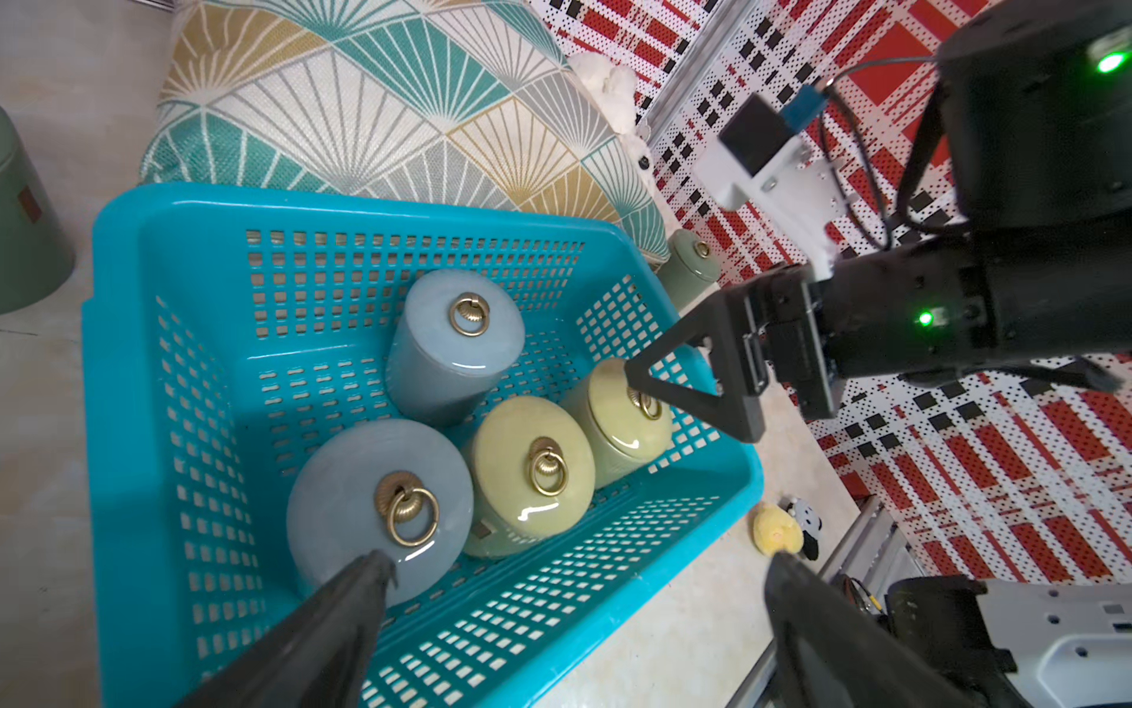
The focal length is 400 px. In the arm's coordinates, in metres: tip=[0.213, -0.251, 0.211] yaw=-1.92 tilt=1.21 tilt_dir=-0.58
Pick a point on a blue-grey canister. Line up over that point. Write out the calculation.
Blue-grey canister: at (457, 340)
Where the gripper would land: (393, 640)
Error right in the picture ≈ -0.016 m (measured in the arm's xy plane; from this camera angle, the point appears right of the landing spot)
Error up in the picture ≈ 0.137 m
Picture right, in the arm's axes = (cos(yaw), sin(yaw)) = (cos(-1.92), sin(-1.92)) = (-0.342, -0.940)
Picture up, in the arm's axes = (-sin(yaw), cos(yaw)) = (0.940, -0.342)
Move = error right × picture right + error up × picture up = -0.016 × (-0.342, -0.940) + 0.137 × (0.940, -0.342) = (0.134, -0.032) m
New position = tip + move = (0.213, -0.251) + (0.134, -0.032) = (0.347, -0.283) m
Distance to move = √(0.134² + (-0.032)²) = 0.138 m
Already lined up (within 0.02 m)? 0.138 ≥ 0.02, so no
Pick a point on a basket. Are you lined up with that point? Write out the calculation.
Basket: at (242, 311)
Where the gripper would land: (393, 640)
Error right in the picture ≈ -0.133 m
Error up in the picture ≈ 0.147 m
Picture right, in the arm's axes = (cos(yaw), sin(yaw)) = (cos(-1.92), sin(-1.92)) = (-0.342, -0.940)
Picture up, in the arm's axes = (-sin(yaw), cos(yaw)) = (0.940, -0.342)
Move = error right × picture right + error up × picture up = -0.133 × (-0.342, -0.940) + 0.147 × (0.940, -0.342) = (0.184, 0.075) m
New position = tip + move = (0.213, -0.251) + (0.184, 0.075) = (0.397, -0.176) m
Distance to move = √(0.184² + 0.075²) = 0.199 m
Lined up (within 0.02 m)? 0.199 ≥ 0.02, so no
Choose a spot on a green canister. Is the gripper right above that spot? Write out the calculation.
Green canister: at (690, 271)
Where the gripper would land: (393, 640)
Error right in the picture ≈ 0.241 m
Error up in the picture ≈ 0.353 m
Picture right, in the arm's axes = (cos(yaw), sin(yaw)) = (cos(-1.92), sin(-1.92)) = (-0.342, -0.940)
Picture up, in the arm's axes = (-sin(yaw), cos(yaw)) = (0.940, -0.342)
Move = error right × picture right + error up × picture up = 0.241 × (-0.342, -0.940) + 0.353 × (0.940, -0.342) = (0.249, -0.347) m
New position = tip + move = (0.213, -0.251) + (0.249, -0.347) = (0.462, -0.598) m
Distance to move = √(0.249² + (-0.347)²) = 0.427 m
Lined up (within 0.02 m)? 0.427 ≥ 0.02, so no
